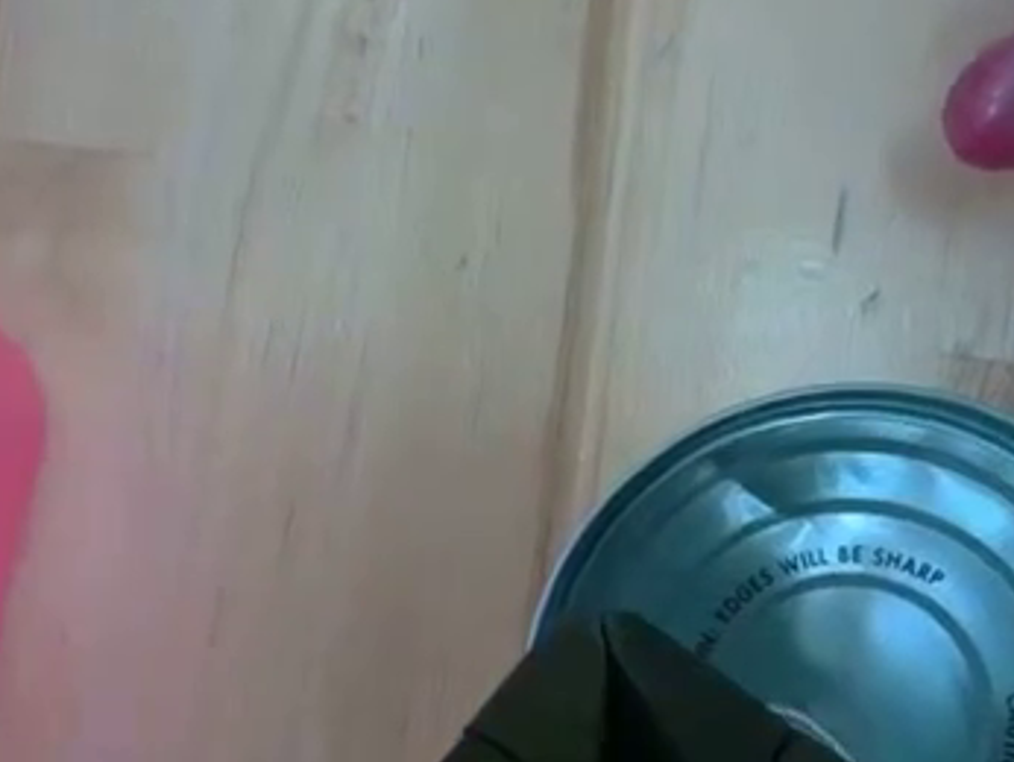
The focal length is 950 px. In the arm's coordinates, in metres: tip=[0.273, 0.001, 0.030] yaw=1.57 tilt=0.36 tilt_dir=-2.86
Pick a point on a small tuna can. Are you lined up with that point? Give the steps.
Small tuna can: pixel (892, 649)
Going straight down, the gripper lands at: (607, 595)
Gap right in the picture ≈ 0.037 m
Gap up in the picture ≈ -0.003 m
Picture right, in the arm's axes = (cos(yaw), sin(yaw)) = (cos(1.57), sin(1.57)) = (0.001, 1.000)
Picture up, in the arm's axes = (-sin(yaw), cos(yaw)) = (-1.000, 0.001)
Move = gap right × picture right + gap up × picture up = 0.037 × (0.001, 1.000) + (-0.003) × (-1.000, 0.001) = (0.003, 0.037) m
Target = tip + move = (0.273, 0.001) + (0.003, 0.037) = (0.276, 0.038) m
Distance to move = √(0.003² + 0.037²) = 0.037 m
Lined up (within 0.02 m)? 0.037 ≥ 0.02, so no
